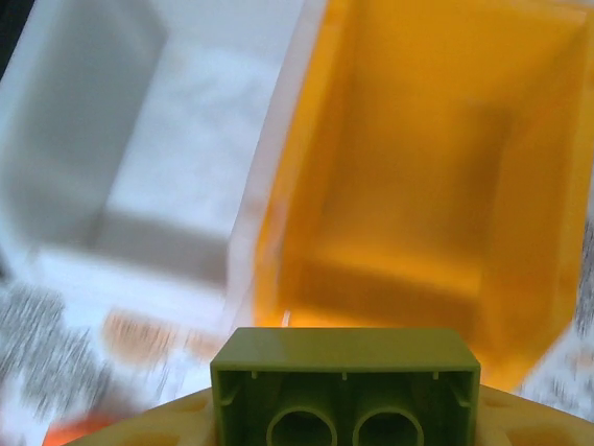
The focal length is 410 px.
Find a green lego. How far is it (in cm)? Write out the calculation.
Location: (332, 415)
Edge pixels: (216, 414), (475, 414)
Size in pixels = 475 - 216 = 259 px
Real size ≈ 4.5 cm
Distance from the camera = focal length × real size / size in pixels = 410 × 4.5 / 259 = 7.1 cm
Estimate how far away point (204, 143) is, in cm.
24.1
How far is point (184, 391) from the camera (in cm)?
21.9
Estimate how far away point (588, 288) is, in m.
0.229
